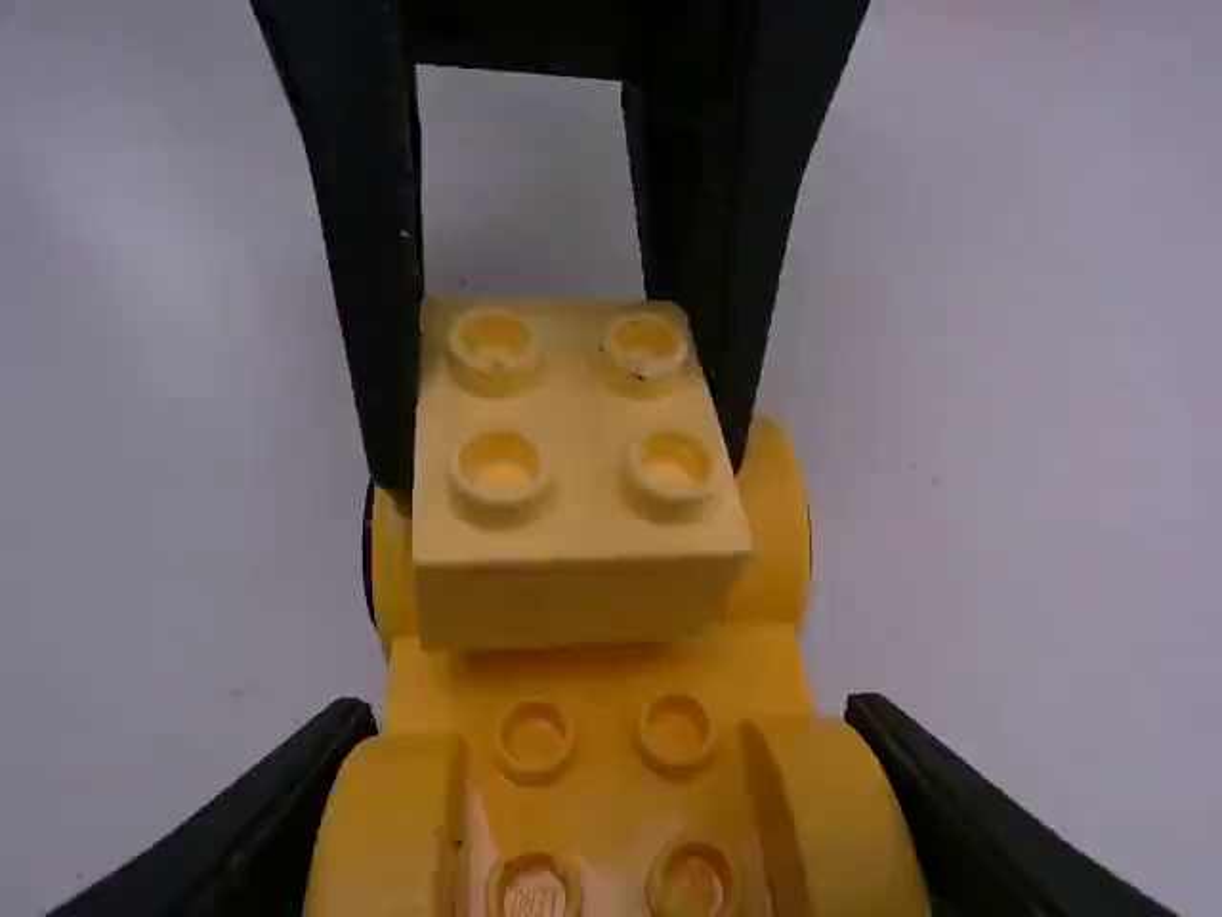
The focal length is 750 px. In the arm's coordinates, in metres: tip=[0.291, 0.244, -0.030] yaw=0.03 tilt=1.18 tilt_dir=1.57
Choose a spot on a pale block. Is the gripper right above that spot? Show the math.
Pale block: at (573, 459)
Going straight down, the gripper lands at: (618, 742)
Error right in the image ≈ -0.007 m
Error up in the image ≈ 0.015 m
Image right, in the arm's axes = (cos(yaw), sin(yaw)) = (cos(0.03), sin(0.03)) = (1.000, 0.030)
Image up, in the arm's axes = (-sin(yaw), cos(yaw)) = (-0.030, 1.000)
Move = error right × image right + error up × image up = -0.007 × (1.000, 0.030) + 0.015 × (-0.030, 1.000) = (-0.007, 0.015) m
New position = tip + move = (0.291, 0.244) + (-0.007, 0.015) = (0.284, 0.259) m
Length of the move = √((-0.007)² + 0.015²) = 0.017 m
Lined up (within 0.02 m)? 0.017 < 0.02, so yes
